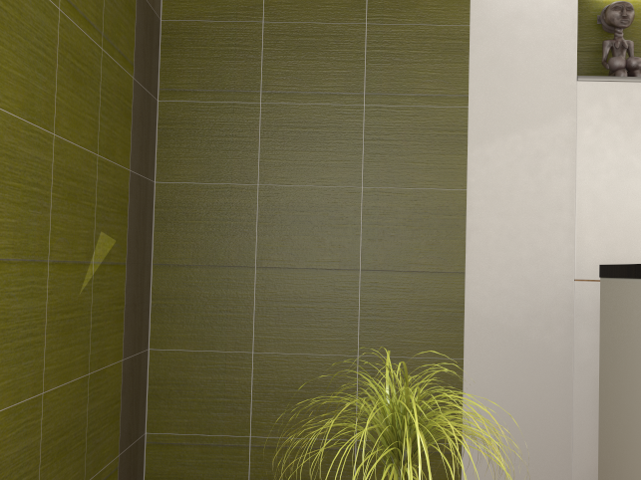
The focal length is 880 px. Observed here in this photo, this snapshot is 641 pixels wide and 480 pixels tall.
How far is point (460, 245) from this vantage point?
4.39m

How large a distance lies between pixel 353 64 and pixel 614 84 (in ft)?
4.28

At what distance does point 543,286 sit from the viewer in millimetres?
4381

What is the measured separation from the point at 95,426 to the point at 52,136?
123 centimetres

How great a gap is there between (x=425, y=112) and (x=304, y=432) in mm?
1704

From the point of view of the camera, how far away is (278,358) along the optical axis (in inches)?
173

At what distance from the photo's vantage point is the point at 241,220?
4.42 meters

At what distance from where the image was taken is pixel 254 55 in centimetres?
445

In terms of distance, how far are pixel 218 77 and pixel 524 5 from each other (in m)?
1.58

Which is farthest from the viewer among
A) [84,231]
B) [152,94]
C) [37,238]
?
[152,94]

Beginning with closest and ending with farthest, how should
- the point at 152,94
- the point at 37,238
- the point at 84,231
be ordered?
the point at 37,238 → the point at 84,231 → the point at 152,94

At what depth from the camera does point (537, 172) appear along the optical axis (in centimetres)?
440

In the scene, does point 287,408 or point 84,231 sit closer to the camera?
point 84,231

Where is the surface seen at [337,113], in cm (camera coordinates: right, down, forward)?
(8, -64, 443)

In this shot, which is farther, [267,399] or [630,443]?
[267,399]

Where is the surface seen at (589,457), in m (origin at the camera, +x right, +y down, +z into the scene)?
(1.31, 1.06, 4.35)

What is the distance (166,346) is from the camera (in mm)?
4411

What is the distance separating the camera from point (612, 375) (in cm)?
350

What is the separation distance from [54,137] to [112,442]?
1.48m

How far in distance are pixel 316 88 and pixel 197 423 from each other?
1778 mm

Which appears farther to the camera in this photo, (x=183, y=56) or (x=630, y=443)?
(x=183, y=56)

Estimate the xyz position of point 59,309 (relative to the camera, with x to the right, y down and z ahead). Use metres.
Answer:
(-0.88, 0.23, 2.98)

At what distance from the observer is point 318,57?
444 cm
